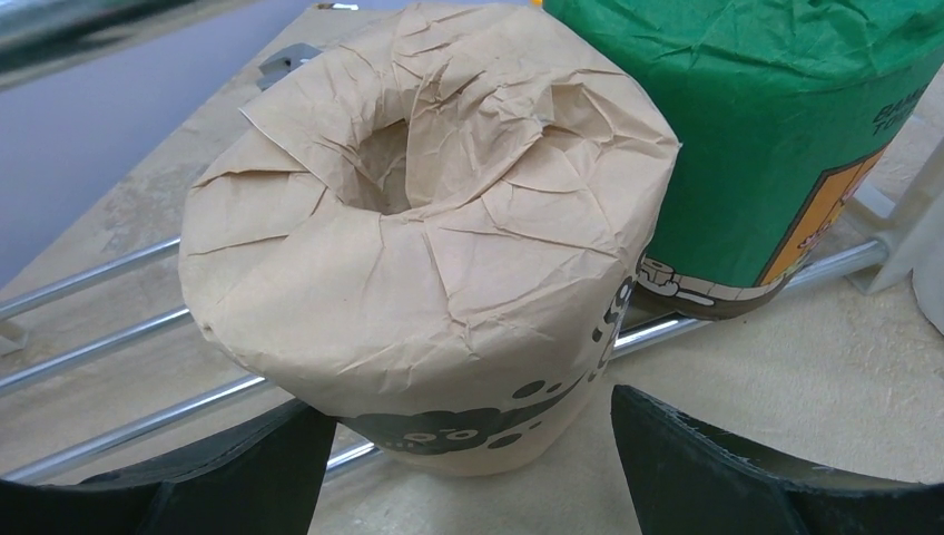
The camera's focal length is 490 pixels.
If the low silver rod located at column 18, row 305 and the green roll located at column 785, row 83 were packed into a tray keeping their left-to-right order from the photo, which end would the low silver rod located at column 18, row 305 go in, right or left?

left

If the low silver rod located at column 18, row 305 slid into the green roll located at column 785, row 83, which way would the green roll located at column 785, row 83 get knocked from the camera's view, right or left?

right

With only the camera's flash lighting them and equally reflective surfaces, which should I tell someone will look brighter, the low silver rod located at column 18, row 305 or the green roll located at column 785, row 83?

the green roll

